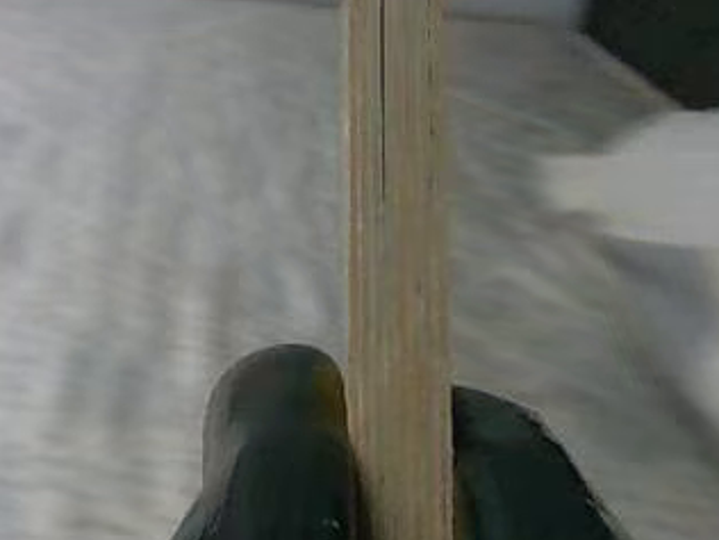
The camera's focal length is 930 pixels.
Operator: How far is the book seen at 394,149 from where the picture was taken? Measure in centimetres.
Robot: 8.2 cm
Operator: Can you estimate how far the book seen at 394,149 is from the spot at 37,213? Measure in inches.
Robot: 25.8 in
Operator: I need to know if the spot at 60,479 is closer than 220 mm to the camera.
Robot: no
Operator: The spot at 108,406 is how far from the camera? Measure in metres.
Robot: 0.496 m
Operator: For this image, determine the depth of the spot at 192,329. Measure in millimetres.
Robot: 580 mm
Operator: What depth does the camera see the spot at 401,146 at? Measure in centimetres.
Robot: 8.2 cm
